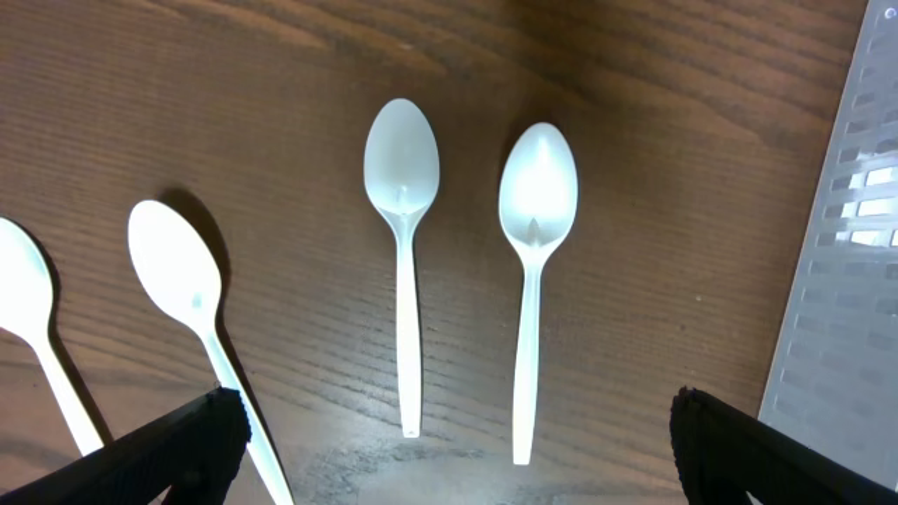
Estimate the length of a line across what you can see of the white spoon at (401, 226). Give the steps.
Real span: about 16.6 cm
Edges: (401, 98), (401, 425)
Span in pixels = 425 - 98 = 327 px
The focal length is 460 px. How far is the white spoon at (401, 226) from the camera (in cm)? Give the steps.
Depth = focal length * real span / span in pixels = 460 * 16.6 / 327 = 23.4 cm
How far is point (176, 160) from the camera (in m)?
0.231
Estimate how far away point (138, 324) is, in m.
0.233
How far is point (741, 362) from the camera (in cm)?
23.2
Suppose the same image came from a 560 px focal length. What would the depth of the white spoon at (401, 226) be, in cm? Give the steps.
Depth = focal length * real span / span in pixels = 560 * 16.6 / 327 = 28.4 cm
